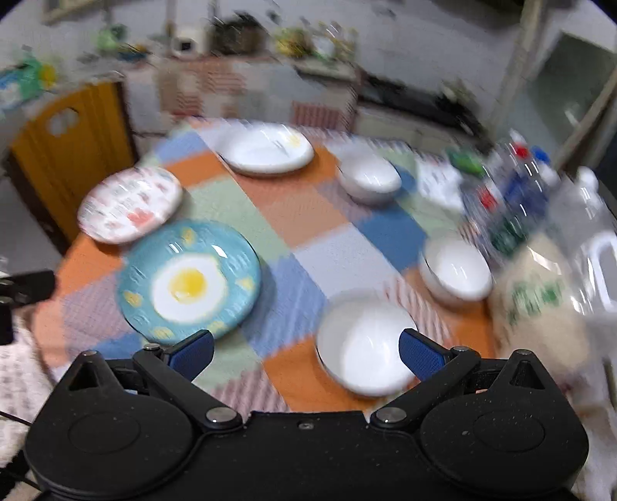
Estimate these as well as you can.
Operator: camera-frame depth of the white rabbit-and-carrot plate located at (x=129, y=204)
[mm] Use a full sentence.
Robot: The white rabbit-and-carrot plate located at (x=129, y=204) sits 452 mm from the camera.
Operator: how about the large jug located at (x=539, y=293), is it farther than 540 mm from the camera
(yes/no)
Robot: no
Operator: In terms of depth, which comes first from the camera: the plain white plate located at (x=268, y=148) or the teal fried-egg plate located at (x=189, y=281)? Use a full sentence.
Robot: Of the plain white plate located at (x=268, y=148) and the teal fried-egg plate located at (x=189, y=281), the camera is closer to the teal fried-egg plate.
